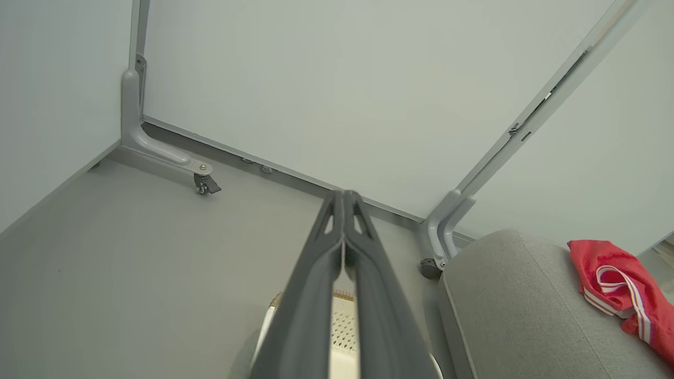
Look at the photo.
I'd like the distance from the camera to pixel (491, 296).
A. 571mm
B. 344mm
A
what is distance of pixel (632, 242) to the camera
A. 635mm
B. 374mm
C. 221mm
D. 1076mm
D
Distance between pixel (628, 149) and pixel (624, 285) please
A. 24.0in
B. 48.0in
A
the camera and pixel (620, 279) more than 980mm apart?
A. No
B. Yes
A
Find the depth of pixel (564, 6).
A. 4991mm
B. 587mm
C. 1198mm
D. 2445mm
B
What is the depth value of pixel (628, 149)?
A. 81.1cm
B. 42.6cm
A
